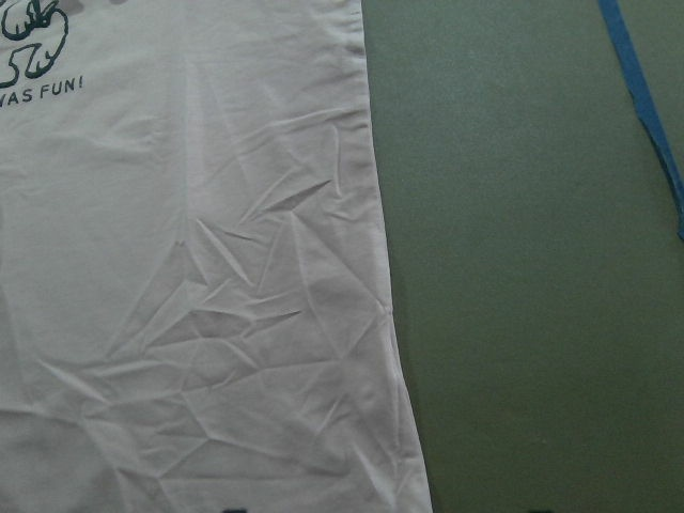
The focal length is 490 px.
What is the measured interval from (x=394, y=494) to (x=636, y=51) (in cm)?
26.1

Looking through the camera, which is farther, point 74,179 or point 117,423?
point 74,179

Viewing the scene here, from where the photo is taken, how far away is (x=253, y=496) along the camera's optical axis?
0.235m

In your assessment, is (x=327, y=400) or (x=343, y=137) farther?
(x=343, y=137)

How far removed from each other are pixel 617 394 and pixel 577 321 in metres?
0.036

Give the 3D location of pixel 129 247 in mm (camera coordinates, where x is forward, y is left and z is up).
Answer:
(285, 123, 4)

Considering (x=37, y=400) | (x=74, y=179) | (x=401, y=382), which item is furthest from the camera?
(x=74, y=179)

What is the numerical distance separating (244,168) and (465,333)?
15.4 cm

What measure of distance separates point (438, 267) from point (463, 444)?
8.4cm

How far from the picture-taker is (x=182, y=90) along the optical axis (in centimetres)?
31.1

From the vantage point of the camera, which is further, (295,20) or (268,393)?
(295,20)

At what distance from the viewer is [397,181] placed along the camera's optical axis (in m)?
0.270

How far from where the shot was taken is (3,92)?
1.107 ft

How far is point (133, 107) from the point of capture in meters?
0.314

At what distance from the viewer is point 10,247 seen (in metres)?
0.300

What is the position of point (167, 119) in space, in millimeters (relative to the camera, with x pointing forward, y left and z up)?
(307, 109, 84)

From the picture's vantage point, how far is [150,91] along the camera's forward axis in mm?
315

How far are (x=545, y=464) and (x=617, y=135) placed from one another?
16.8 cm

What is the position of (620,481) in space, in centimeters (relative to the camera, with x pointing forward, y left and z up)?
(21.2, -11.9, -9.7)

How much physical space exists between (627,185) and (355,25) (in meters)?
0.181

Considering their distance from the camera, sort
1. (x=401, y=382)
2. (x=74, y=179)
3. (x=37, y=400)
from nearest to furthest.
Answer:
(x=401, y=382) < (x=37, y=400) < (x=74, y=179)

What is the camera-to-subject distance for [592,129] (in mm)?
259

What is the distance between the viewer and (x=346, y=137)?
28.2 centimetres
